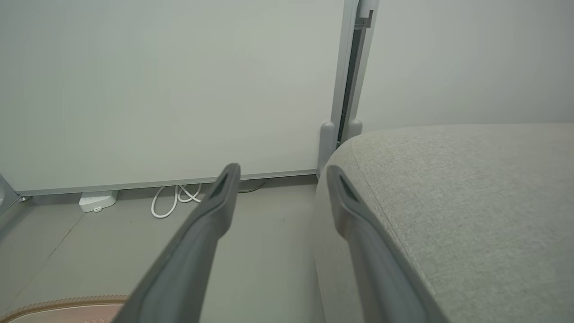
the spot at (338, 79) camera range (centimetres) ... 53.8
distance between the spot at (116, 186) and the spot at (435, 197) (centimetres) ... 77.3
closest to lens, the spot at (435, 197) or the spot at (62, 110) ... spot at (435, 197)
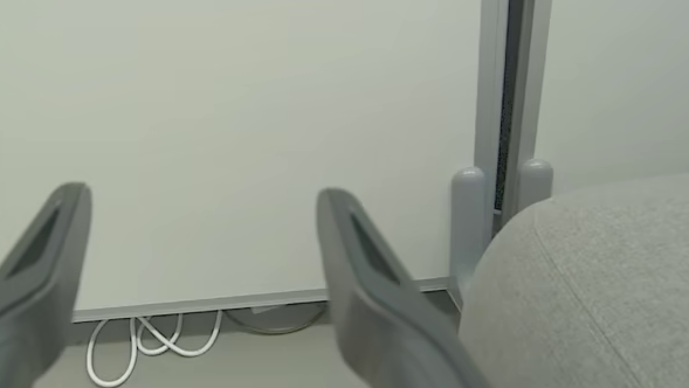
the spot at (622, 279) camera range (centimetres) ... 38.3
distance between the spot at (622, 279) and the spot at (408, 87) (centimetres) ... 36.2
